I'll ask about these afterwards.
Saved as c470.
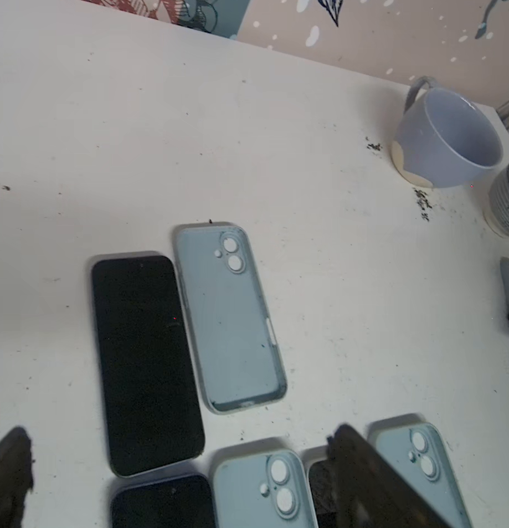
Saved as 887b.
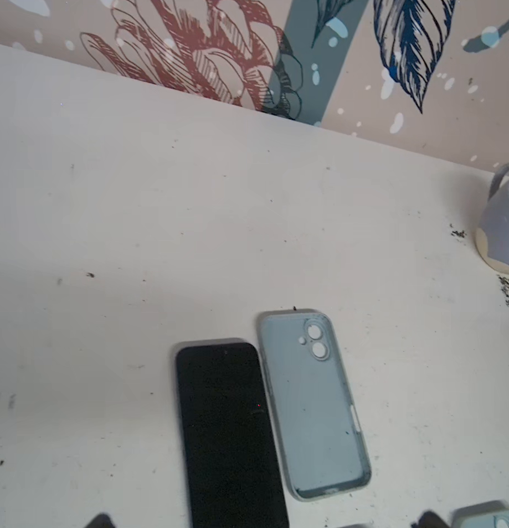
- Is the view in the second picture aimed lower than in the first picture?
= no
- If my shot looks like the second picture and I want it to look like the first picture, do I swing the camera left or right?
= right
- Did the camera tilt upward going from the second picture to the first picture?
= no
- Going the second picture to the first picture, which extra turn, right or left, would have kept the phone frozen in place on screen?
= left
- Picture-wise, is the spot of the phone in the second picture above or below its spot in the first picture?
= below
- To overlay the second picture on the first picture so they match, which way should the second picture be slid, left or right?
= left
